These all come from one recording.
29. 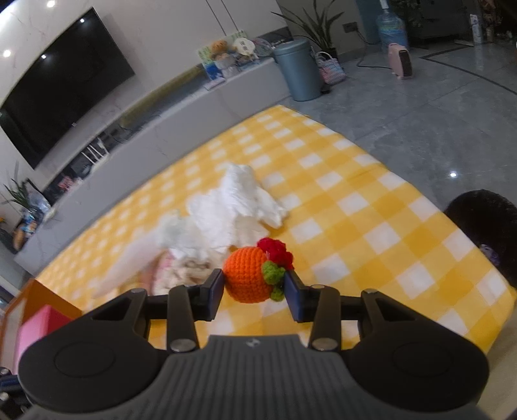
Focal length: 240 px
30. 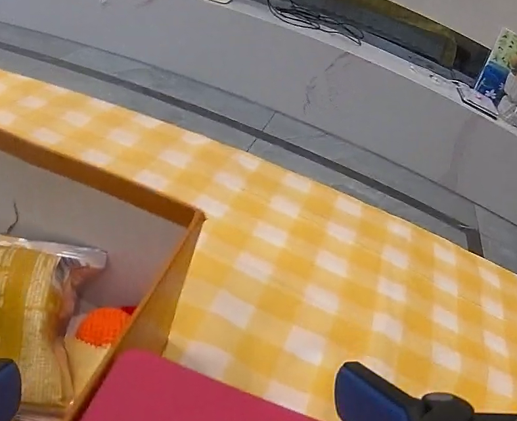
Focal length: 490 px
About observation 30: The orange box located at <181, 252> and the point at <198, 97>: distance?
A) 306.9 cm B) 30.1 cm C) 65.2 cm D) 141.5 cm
D)

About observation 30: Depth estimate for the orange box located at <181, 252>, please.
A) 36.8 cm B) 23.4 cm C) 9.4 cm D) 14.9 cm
B)

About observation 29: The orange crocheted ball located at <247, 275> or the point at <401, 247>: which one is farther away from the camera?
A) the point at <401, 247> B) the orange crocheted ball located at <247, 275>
A)

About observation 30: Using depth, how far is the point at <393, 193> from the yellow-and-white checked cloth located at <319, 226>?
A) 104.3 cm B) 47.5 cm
A)

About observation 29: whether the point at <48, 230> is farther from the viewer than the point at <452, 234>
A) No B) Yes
B)

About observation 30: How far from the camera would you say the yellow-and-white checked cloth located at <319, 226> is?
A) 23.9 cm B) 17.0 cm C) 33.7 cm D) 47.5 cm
D)

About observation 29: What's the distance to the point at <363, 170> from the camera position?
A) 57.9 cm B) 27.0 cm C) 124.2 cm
B)

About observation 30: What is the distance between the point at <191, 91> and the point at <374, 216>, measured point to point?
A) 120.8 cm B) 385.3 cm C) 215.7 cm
A)

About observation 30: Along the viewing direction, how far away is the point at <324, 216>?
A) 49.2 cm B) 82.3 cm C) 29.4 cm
A)

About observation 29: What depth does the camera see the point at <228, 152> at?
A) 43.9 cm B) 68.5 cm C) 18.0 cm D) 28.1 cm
A)

